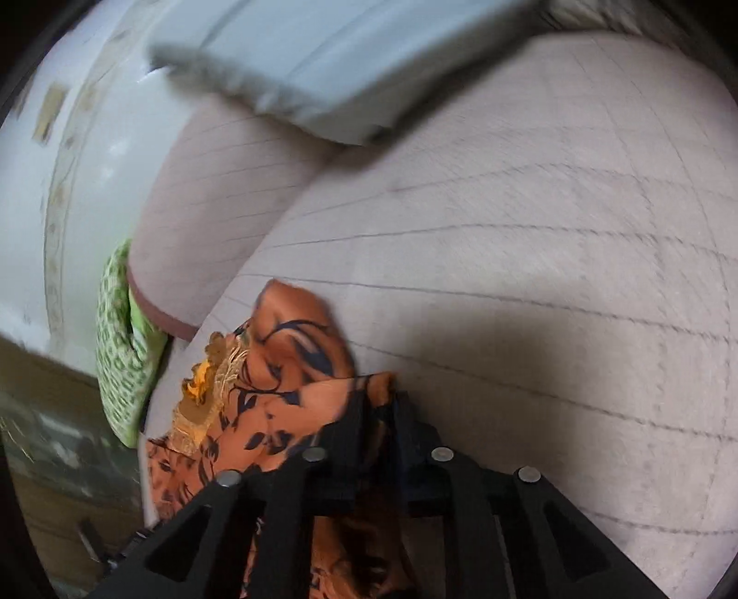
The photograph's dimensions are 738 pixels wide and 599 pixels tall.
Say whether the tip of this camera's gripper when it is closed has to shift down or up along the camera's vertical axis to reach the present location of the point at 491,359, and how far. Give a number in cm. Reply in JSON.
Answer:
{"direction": "up", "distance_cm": 2.1}

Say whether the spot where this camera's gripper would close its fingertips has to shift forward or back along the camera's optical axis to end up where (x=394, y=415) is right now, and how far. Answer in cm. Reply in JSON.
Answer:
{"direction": "back", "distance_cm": 3.2}

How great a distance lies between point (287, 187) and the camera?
0.331 meters

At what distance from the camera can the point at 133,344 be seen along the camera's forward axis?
439mm

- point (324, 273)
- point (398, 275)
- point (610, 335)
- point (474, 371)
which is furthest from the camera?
point (324, 273)

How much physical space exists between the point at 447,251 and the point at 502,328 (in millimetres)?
53

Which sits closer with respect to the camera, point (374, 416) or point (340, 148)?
point (374, 416)

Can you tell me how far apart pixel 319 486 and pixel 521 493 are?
5.3 cm

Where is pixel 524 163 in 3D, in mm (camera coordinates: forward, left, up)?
(122, -85, 88)

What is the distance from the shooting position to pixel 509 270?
11.4cm

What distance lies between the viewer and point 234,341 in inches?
9.82

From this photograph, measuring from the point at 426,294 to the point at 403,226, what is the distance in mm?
55

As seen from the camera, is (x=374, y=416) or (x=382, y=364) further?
(x=382, y=364)

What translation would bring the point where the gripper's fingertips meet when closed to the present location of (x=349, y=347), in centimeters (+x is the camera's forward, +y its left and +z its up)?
(3.7, 1.4, 2.2)

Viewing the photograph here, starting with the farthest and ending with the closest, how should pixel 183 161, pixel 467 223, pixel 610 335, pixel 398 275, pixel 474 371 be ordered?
1. pixel 183 161
2. pixel 398 275
3. pixel 467 223
4. pixel 474 371
5. pixel 610 335

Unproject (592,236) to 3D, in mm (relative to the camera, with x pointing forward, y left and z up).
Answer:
(90, -95, 37)

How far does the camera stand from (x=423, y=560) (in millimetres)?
90

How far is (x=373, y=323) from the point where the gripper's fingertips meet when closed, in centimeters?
4.7

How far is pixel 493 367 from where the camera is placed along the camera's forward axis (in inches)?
4.19

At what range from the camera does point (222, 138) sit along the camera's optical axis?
273mm

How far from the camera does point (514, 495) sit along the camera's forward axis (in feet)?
0.184

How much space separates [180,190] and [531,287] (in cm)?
45.2

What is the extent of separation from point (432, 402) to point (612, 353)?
80mm

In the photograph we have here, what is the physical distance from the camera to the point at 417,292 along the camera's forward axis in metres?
0.146

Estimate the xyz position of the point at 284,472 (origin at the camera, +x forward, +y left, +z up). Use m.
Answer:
(0.065, 0.023, -0.040)

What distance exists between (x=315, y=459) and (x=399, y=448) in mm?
25

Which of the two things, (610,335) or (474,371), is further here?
(474,371)
